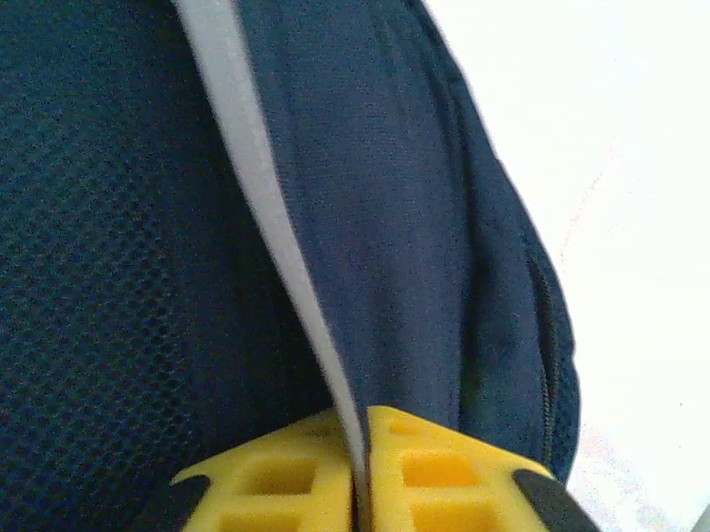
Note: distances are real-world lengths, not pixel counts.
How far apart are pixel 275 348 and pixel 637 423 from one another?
32.0 centimetres

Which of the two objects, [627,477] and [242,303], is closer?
[242,303]

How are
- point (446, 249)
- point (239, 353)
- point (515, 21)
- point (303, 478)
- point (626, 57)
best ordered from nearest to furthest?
point (303, 478), point (239, 353), point (446, 249), point (515, 21), point (626, 57)

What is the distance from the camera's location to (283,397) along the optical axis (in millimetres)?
96

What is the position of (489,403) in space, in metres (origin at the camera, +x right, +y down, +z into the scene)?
(0.042, 0.044, 0.137)

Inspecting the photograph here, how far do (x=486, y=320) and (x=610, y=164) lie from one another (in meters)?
0.200

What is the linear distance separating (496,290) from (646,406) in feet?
0.844

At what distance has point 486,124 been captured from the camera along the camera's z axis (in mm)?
222

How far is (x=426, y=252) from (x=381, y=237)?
1.8 cm

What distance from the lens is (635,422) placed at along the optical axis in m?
0.307

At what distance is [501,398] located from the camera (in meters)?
0.138

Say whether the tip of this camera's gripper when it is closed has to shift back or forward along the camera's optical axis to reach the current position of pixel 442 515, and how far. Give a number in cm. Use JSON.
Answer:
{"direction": "back", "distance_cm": 3.4}

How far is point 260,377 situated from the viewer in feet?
0.310

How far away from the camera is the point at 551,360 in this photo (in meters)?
0.154

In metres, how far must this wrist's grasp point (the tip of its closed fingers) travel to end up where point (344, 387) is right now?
0.026

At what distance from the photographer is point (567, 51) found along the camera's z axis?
9.86 inches

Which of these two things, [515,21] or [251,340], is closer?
[251,340]

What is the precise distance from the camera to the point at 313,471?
7.0 centimetres

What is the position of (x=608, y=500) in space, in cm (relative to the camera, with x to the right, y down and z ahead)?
(17.3, 16.1, 29.5)

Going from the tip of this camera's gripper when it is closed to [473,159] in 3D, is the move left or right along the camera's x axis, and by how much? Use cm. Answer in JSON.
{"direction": "right", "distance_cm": 3.8}

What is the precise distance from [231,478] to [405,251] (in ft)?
0.227

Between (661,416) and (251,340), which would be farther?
(661,416)

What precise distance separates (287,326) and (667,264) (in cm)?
33.0

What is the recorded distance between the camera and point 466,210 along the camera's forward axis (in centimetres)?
14.4

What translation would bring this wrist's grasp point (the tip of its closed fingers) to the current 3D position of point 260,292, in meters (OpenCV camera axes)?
(-0.022, -0.029, 0.002)

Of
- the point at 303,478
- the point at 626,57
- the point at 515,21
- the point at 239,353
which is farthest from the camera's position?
the point at 626,57

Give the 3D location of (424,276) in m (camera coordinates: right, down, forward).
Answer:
(0.019, 0.003, 0.118)
